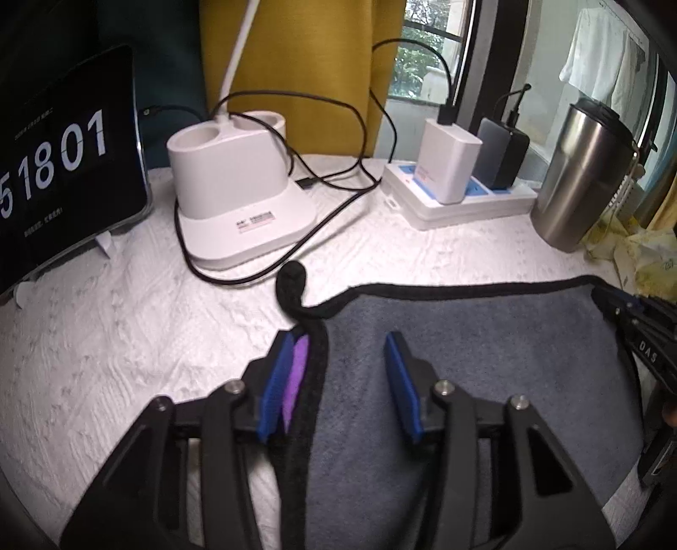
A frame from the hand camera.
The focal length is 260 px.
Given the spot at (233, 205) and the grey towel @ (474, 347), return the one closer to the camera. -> the grey towel @ (474, 347)
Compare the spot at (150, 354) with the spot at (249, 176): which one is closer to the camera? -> the spot at (150, 354)
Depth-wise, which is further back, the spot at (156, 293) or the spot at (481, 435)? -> the spot at (156, 293)
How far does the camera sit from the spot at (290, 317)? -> 5.5 inches
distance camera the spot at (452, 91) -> 5.6 inches
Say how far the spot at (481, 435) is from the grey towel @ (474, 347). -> 2.8 inches
